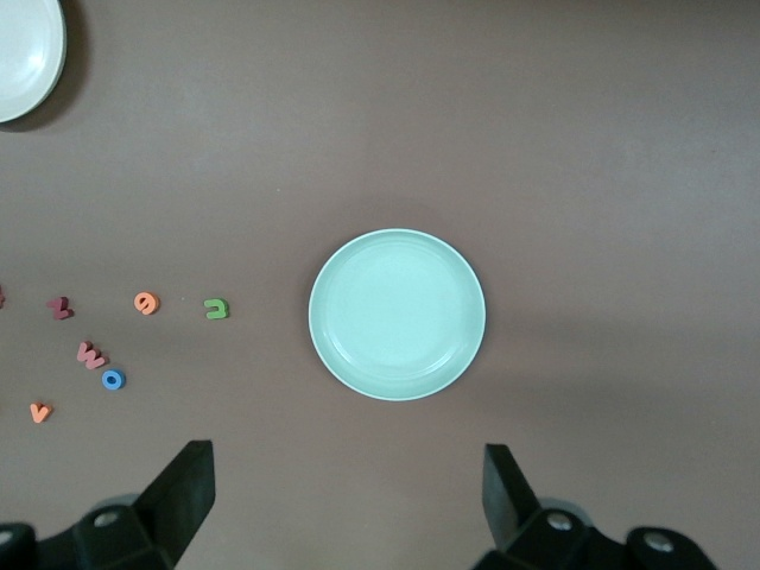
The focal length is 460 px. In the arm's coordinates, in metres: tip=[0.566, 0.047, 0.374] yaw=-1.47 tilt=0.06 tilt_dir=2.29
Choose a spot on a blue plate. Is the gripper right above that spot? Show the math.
Blue plate: at (397, 303)
Where the gripper would land: (386, 289)
Gap right in the image ≈ 0.012 m
Gap up in the image ≈ -0.015 m
Image right, in the arm's axes = (cos(yaw), sin(yaw)) = (cos(-1.47), sin(-1.47)) = (0.101, -0.995)
Image up, in the arm's axes = (-sin(yaw), cos(yaw)) = (0.995, 0.101)
Move = gap right × image right + gap up × image up = 0.012 × (0.101, -0.995) + (-0.015) × (0.995, 0.101) = (-0.014, -0.013) m
Target = tip + move = (0.566, 0.047) + (-0.014, -0.013) = (0.552, 0.034) m
Distance to move = √((-0.014)² + (-0.013)²) = 0.019 m
Lined up (within 0.02 m)? 0.019 < 0.02, so yes
